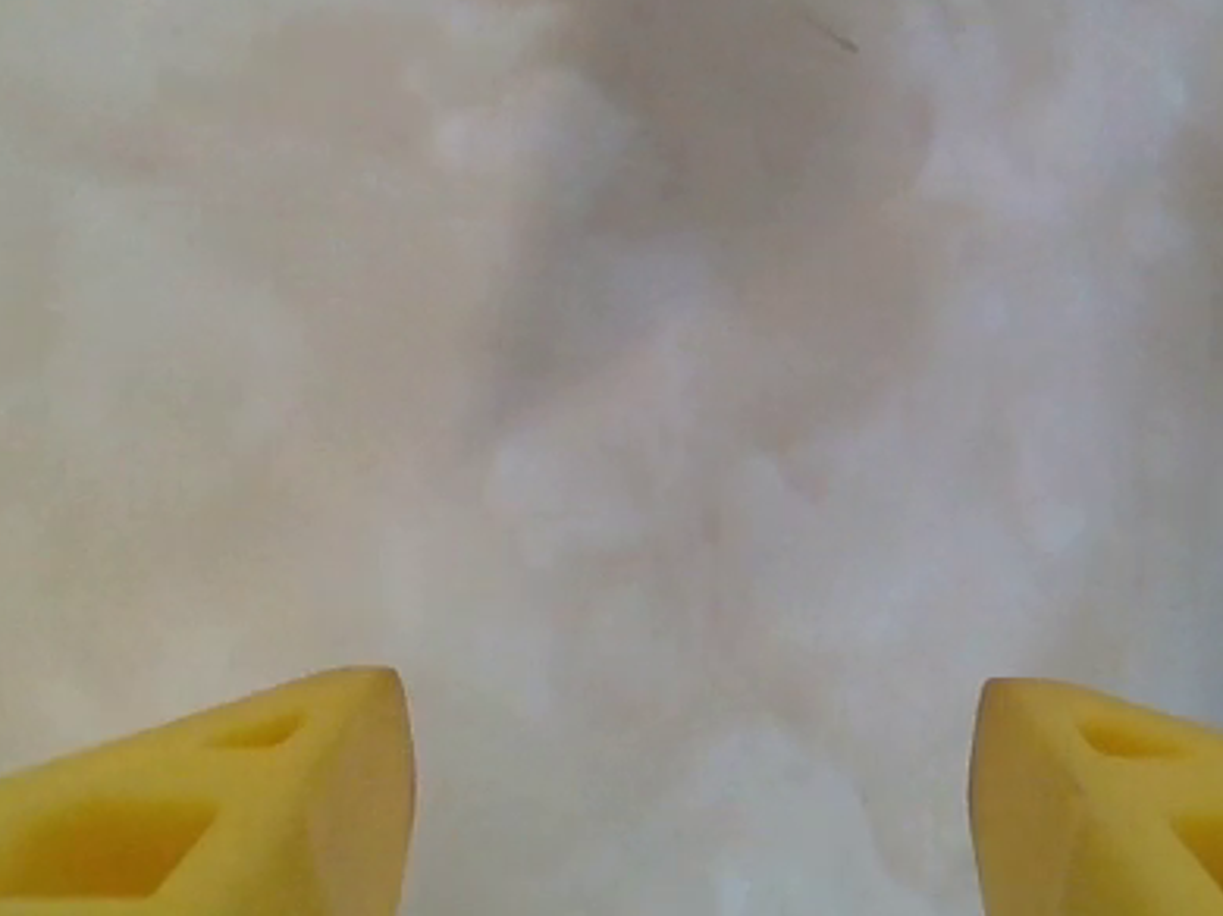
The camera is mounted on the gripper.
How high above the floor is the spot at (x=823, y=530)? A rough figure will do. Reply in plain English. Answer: It's 0 mm up.
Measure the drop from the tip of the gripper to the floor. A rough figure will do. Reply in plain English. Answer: The tips are 33 mm up.
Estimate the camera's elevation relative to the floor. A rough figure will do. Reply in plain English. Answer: The camera is at 111 mm.
